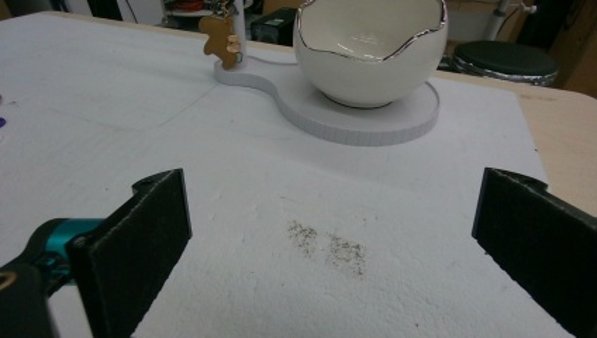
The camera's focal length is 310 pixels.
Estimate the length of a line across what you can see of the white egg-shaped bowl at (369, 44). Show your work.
Real size ≈ 12.2 cm
Edges: (296, 54), (442, 54)
Size in pixels = 442 - 296 = 146 px
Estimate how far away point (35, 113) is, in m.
0.293
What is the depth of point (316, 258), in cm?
18.0
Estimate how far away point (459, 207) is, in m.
0.214
